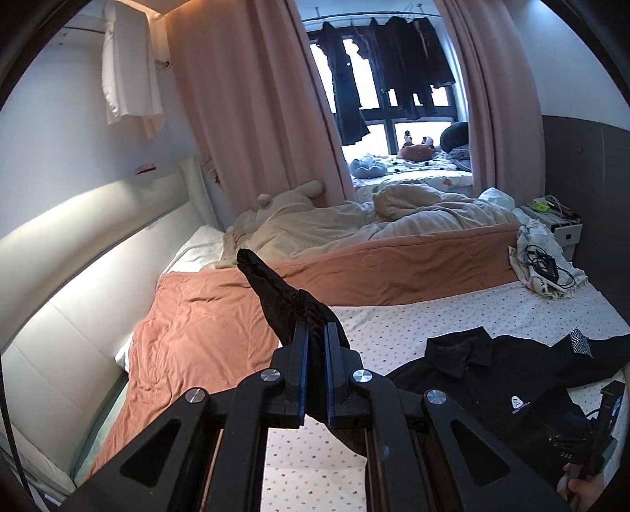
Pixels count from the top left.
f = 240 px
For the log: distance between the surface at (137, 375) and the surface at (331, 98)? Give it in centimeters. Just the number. 192.5
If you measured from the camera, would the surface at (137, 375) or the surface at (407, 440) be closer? surface at (407, 440)
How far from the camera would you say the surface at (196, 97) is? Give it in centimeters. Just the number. 104.3
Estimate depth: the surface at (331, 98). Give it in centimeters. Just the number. 144.3
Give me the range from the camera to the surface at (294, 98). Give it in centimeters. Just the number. 110.1
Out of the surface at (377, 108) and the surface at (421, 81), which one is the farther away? surface at (377, 108)
